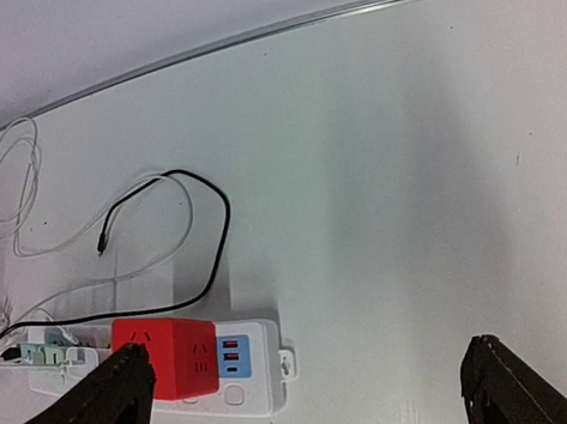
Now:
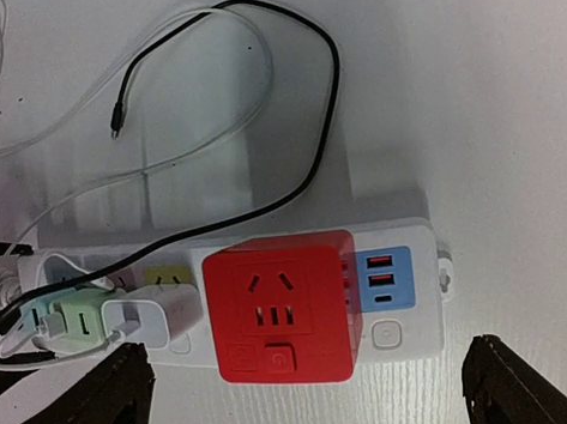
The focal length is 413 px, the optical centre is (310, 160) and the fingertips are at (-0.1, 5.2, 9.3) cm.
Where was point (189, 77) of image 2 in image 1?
[145, 220]
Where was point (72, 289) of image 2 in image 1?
[53, 339]
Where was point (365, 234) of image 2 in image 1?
[223, 325]
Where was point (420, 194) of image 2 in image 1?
[274, 306]
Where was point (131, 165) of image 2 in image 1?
[107, 275]
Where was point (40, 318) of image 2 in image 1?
[31, 354]
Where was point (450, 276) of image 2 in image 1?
[290, 363]
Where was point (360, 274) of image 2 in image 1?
[218, 351]
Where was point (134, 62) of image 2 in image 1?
[114, 206]
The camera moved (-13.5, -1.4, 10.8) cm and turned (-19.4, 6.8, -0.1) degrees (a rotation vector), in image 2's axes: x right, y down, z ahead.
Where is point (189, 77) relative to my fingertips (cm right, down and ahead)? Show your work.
Same point in image 1: (145, 220)
Lens distortion: too large to triangulate
Depth ≈ 26.8 cm
Right of the camera ≈ -8.2 cm
Down from the camera ≈ -5.6 cm
From the fingertips = (right, down, depth) − fingertips = (-8.2, -5.6, 26.8) − (-0.1, 5.2, 9.3) = (-8.1, -10.8, 17.5) cm
Between the fingers? no
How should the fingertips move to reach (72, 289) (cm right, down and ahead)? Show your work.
Same point in image 1: (53, 339)
Lens distortion: too large to triangulate
Depth ≈ 20.5 cm
Right of the camera ≈ -13.9 cm
Down from the camera ≈ 7.5 cm
From the fingertips = (right, down, depth) − fingertips = (-13.9, 7.5, 20.5) − (-0.1, 5.2, 9.3) = (-13.8, 2.3, 11.2) cm
Between the fingers? no
